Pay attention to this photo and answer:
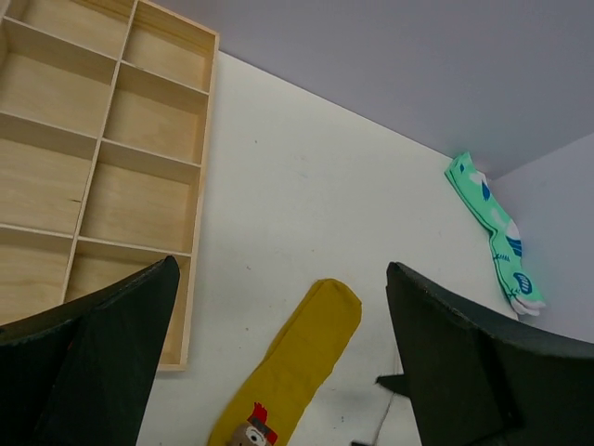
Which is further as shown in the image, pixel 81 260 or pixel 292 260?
pixel 292 260

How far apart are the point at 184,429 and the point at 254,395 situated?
0.08 meters

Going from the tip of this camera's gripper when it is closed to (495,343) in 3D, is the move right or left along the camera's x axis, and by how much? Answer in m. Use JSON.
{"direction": "right", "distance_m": 0.045}

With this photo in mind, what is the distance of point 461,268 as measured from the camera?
698mm

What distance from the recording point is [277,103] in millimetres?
591

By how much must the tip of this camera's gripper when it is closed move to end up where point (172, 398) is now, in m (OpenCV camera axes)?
(-0.120, 0.159, 0.219)

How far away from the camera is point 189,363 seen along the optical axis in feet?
1.27

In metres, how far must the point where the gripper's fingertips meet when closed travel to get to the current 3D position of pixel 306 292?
0.36

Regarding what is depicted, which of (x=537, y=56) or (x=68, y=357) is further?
(x=537, y=56)

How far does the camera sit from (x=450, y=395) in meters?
0.09

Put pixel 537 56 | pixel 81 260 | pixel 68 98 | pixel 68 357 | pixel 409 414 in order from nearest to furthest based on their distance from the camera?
pixel 68 357, pixel 81 260, pixel 68 98, pixel 409 414, pixel 537 56

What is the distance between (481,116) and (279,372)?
59.9cm

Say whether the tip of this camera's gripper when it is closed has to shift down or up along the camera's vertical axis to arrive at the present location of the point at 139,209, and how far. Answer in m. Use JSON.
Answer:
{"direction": "up", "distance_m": 0.036}

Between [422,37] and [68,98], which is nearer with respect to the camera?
[68,98]

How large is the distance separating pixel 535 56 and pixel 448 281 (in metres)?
0.39

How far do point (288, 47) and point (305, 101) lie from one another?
97 mm

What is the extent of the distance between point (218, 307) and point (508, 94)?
61.0cm

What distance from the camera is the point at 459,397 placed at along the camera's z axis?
8.3cm

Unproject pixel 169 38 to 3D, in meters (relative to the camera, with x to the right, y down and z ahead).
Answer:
(-0.178, -0.264, 0.509)

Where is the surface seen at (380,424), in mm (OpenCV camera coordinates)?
(114, 267, 485)

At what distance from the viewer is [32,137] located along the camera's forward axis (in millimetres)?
367

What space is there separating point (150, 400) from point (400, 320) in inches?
12.74

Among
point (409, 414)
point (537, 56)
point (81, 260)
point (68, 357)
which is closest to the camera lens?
point (68, 357)

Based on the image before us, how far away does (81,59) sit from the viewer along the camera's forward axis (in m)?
0.41

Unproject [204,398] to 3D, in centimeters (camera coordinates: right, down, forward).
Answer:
(-9.7, 18.4, 38.4)

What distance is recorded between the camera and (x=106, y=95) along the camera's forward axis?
1.436ft

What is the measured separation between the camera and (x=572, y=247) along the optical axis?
2.374ft
